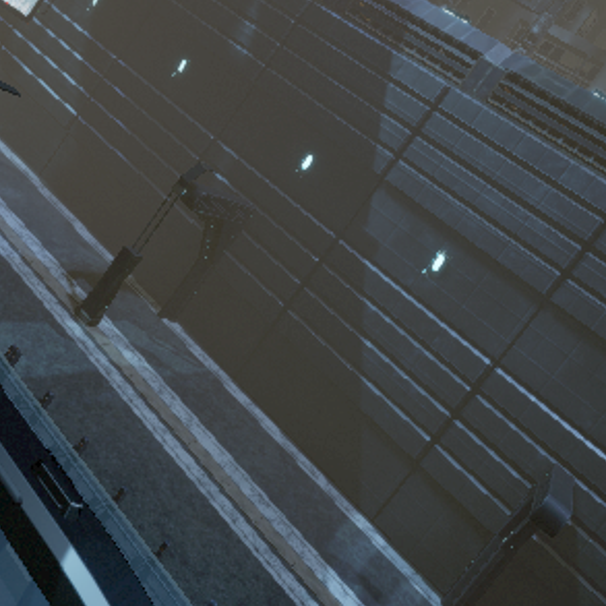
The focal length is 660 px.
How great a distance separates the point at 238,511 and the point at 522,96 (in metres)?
14.3

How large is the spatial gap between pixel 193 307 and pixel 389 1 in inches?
497

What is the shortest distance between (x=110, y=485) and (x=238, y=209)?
32.5 feet

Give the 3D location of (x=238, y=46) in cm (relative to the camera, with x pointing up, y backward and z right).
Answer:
(944, -2287, -235)

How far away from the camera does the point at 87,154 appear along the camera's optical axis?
25.5 metres

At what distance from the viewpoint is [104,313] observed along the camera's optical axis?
20564 mm

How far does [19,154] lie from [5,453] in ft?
82.1

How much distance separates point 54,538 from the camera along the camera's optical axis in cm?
484

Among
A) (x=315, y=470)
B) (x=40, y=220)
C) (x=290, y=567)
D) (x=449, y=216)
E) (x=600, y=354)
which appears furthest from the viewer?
(x=40, y=220)

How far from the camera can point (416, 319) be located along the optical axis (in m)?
20.4

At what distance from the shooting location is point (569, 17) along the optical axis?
104 ft

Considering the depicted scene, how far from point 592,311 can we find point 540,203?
3.21 m

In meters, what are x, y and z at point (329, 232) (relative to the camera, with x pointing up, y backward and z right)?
(2.41, -21.49, 0.86)

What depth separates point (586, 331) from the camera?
62.0 feet

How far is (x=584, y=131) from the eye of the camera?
19093mm

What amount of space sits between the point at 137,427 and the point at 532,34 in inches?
980

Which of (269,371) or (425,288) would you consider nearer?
(425,288)

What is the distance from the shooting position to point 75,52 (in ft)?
84.5

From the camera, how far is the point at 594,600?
18775 mm

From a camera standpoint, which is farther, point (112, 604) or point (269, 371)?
point (269, 371)

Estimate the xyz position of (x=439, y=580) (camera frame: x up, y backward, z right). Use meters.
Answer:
(-7.37, -20.44, 3.74)

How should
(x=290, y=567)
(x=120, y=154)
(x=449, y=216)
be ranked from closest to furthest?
(x=290, y=567), (x=449, y=216), (x=120, y=154)
